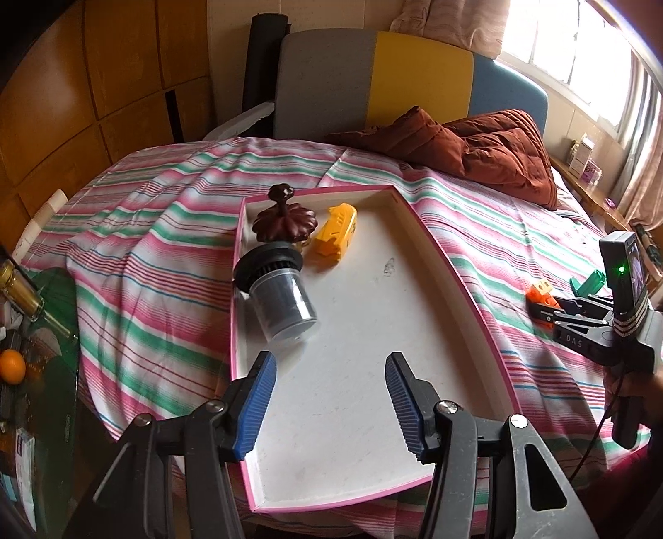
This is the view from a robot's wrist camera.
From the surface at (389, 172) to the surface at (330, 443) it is 0.396 metres.
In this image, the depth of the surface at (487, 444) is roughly 0.061 metres.
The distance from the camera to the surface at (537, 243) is 0.319 metres.
